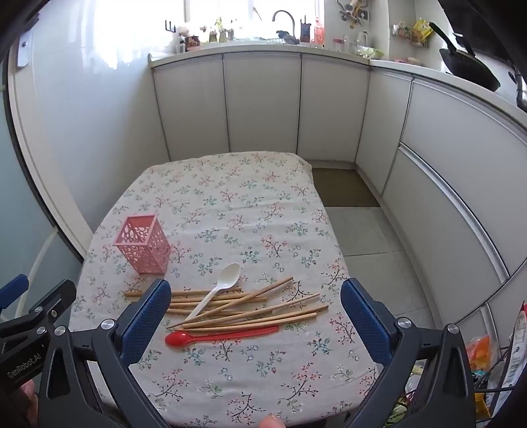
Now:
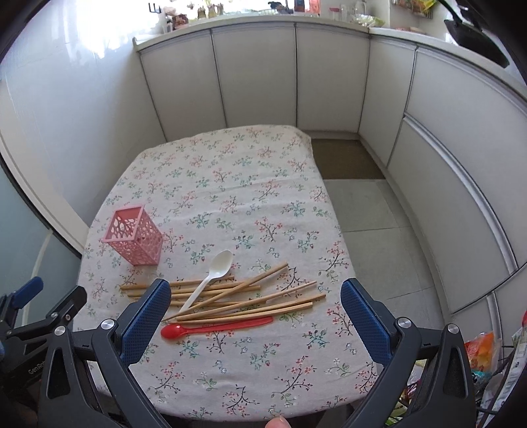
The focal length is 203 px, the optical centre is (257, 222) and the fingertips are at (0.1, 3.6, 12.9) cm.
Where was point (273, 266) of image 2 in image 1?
[279, 280]
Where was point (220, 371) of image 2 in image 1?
[226, 378]
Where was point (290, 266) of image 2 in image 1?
[295, 280]
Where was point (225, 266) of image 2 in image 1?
[233, 277]
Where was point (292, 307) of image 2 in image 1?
[297, 317]
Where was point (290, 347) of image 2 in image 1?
[295, 355]
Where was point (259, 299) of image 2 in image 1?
[265, 309]
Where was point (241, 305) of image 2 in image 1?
[248, 314]
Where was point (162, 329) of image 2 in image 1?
[166, 336]
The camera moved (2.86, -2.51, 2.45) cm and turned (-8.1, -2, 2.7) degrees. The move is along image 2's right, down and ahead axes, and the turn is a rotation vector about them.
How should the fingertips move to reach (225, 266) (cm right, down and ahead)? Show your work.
Match in image 1: (233, 277)
Lens distortion: small
With the camera's turn undone = (233, 277) rotated by (8.1, 2, -2.7) degrees = (243, 248)
Parallax in x = 243 - 225 = 18 px
Pixels from centre = 243 - 257 = -14 px
Depth = (focal length × move right - pixels from centre × move ahead) / parallax = (203 × 2.86 - (-14) × 2.45) / 18 = (580.58 - (-34.3)) / 18 = 614.88 / 18 = 34.2 cm
Right of the camera = (x - centre x) × depth / focal length = (225 - 257) × 34.2 / 203 = -5.4 cm
Down from the camera = (y - centre y) × depth / focal length = (266 - 222) × 34.2 / 203 = 7.4 cm
From the fingertips = (right, down, depth) - fingertips = (-5.4, 7.4, 34.2) - (0.1, 3.6, 12.9) = (-5.5, 3.8, 21.3) cm
Between the fingers? no
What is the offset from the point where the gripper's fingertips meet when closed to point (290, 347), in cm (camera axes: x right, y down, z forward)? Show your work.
Match in image 1: (295, 355)
Lens distortion: too large to triangulate
Estimated depth ≈ 26.3 cm
Right of the camera ≈ 5.0 cm
Down from the camera ≈ 19.0 cm
From the fingertips = (right, down, depth) - fingertips = (5.0, 19.0, 26.3) - (0.1, 3.6, 12.9) = (4.9, 15.4, 13.4) cm
Between the fingers? no
